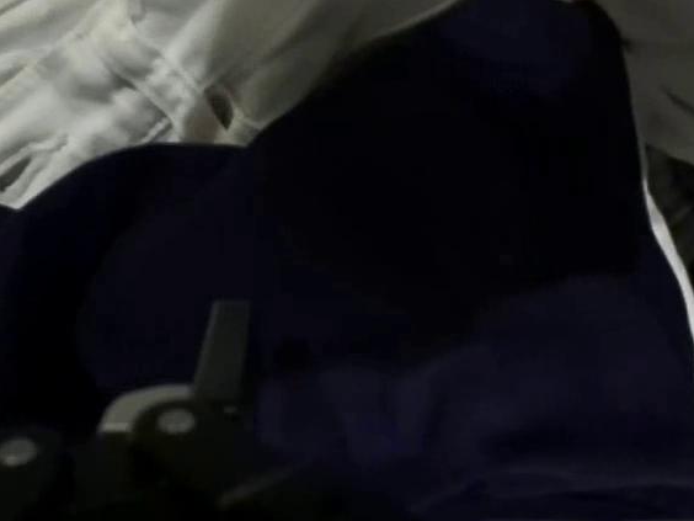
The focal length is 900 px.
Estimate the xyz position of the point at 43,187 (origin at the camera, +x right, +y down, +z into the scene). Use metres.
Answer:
(-0.084, -0.020, 0.250)

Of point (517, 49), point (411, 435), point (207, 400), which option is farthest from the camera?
point (517, 49)

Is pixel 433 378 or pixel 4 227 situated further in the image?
pixel 4 227

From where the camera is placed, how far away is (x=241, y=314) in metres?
0.153

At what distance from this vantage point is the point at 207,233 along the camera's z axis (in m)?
0.213

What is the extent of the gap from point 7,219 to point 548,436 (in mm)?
141

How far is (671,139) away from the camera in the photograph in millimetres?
269

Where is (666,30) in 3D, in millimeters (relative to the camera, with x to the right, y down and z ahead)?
(91, -66, 258)

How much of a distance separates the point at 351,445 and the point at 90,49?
129 millimetres

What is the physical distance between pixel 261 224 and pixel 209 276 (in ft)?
0.057

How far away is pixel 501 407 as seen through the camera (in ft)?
0.657

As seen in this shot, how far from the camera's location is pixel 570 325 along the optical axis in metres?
0.206

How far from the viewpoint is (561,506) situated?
21.0cm

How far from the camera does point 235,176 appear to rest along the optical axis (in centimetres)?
21.4

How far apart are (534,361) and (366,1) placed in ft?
0.340

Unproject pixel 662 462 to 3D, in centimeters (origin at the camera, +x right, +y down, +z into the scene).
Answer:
(7.4, 4.7, 21.4)

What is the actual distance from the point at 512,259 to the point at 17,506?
0.442ft

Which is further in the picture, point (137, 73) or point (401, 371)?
point (137, 73)

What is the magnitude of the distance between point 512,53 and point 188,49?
85 mm

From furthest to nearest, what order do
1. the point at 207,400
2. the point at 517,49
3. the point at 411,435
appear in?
the point at 517,49 → the point at 411,435 → the point at 207,400

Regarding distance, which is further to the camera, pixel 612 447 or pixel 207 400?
pixel 612 447

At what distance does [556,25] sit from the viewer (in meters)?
0.229

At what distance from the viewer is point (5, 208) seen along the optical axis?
235mm
